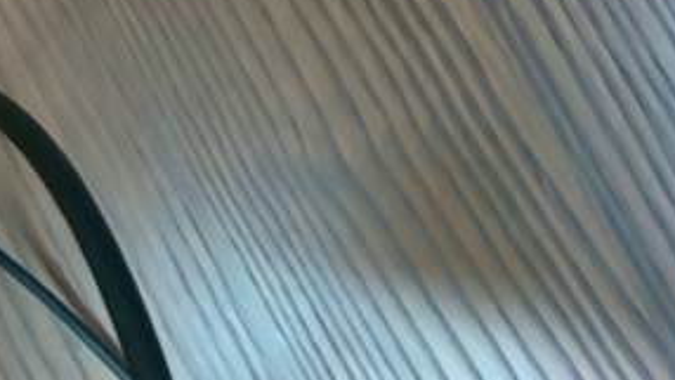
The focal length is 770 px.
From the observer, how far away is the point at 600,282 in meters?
0.22

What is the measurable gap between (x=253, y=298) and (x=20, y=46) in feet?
0.35

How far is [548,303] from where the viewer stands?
0.726 feet

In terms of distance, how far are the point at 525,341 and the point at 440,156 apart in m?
0.06

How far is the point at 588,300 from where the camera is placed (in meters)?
0.22

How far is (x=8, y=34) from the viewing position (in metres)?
0.23

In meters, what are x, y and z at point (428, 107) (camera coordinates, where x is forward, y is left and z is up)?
(0.219, -0.024, 0.023)

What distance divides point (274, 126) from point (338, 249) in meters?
0.04

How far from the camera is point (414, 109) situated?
220mm

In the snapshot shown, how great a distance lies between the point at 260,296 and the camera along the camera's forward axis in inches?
8.92

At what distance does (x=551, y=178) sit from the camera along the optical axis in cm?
21.9

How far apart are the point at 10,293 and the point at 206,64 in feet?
0.32

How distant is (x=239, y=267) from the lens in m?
0.23

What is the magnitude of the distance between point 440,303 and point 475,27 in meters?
0.08

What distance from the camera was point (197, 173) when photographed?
8.86 inches

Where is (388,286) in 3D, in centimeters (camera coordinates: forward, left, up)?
(22.4, -1.3, -2.8)

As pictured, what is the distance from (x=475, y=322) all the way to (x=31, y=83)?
15.0cm

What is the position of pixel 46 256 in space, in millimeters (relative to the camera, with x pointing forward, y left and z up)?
(231, 92, -21)
